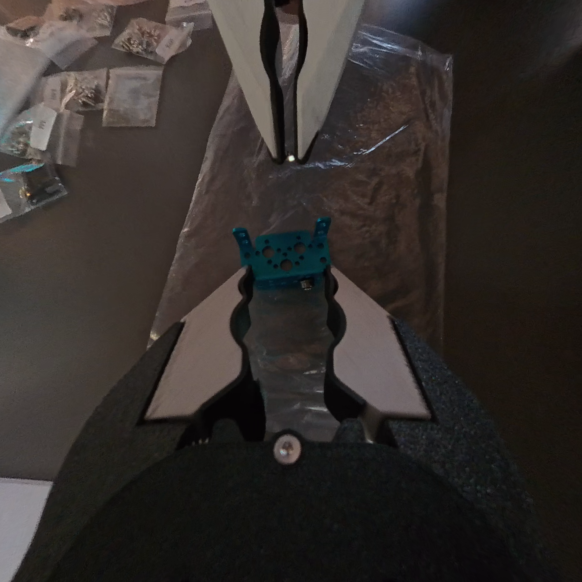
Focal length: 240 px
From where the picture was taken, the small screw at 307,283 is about 14.8 cm away.
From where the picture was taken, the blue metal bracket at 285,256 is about 15.3 cm away.
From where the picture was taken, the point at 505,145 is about 18.1 cm away.
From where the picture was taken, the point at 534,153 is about 17.9 cm away.
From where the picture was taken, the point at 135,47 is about 20.1 cm away.
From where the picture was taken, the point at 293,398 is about 14.3 cm away.
